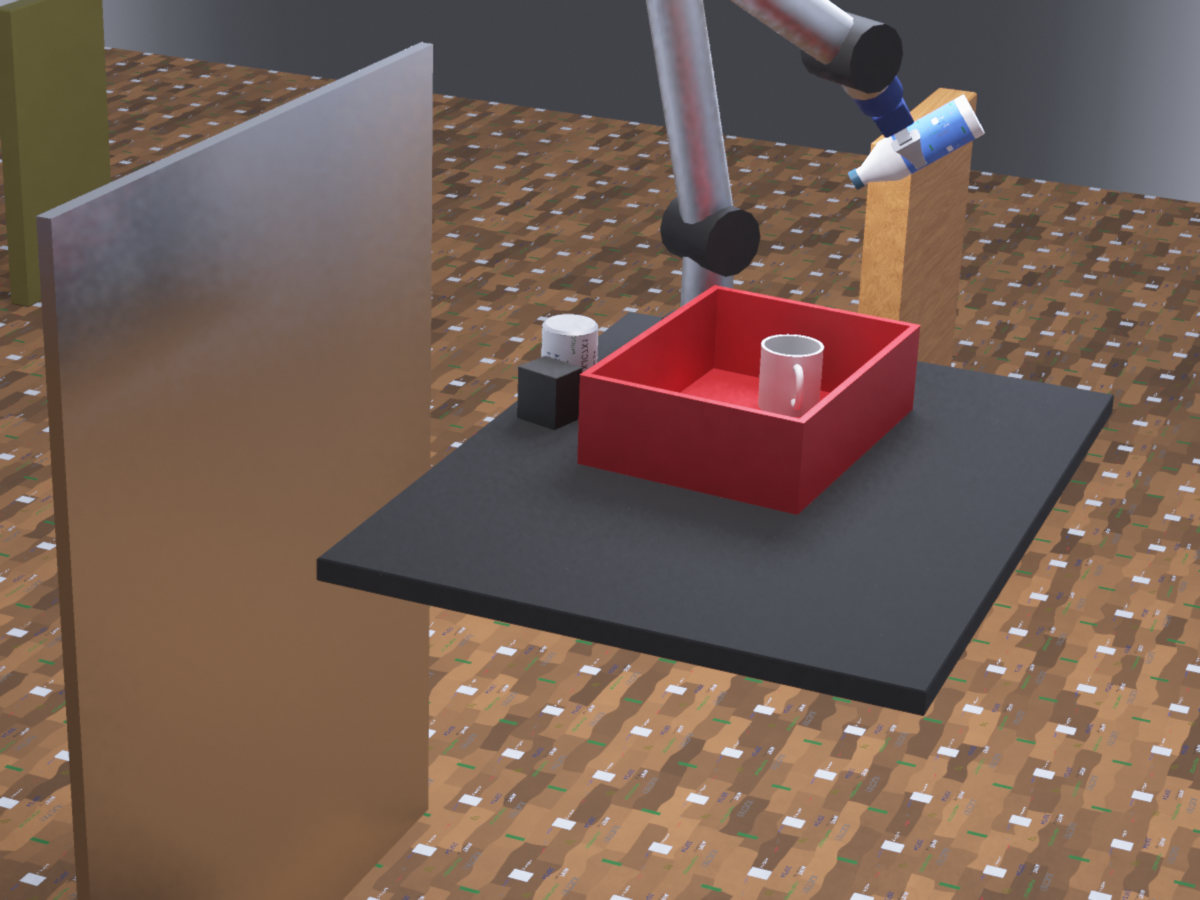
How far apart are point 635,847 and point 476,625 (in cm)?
83.6

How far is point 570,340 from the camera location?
3176 mm

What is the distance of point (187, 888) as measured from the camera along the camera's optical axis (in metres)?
3.333

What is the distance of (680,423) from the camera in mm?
2962

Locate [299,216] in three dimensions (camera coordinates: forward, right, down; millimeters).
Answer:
(3284, -407, -316)

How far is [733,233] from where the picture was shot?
11.016 feet

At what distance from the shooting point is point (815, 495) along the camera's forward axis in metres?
2.974

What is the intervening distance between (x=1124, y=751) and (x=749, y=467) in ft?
5.473

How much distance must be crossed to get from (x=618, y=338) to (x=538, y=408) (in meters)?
0.353

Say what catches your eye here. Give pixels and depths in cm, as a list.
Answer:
- bottle [933, 139]: 354.4 cm
- box [548, 392]: 313.7 cm

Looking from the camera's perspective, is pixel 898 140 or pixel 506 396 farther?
pixel 506 396

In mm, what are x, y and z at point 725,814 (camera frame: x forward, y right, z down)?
(4091, 212, 614)

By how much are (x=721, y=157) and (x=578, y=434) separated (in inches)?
20.27

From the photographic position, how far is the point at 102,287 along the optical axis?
112.83 inches

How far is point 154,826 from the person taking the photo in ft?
10.550

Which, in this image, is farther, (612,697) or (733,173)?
(733,173)

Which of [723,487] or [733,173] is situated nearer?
[723,487]

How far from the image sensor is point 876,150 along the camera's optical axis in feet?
11.729
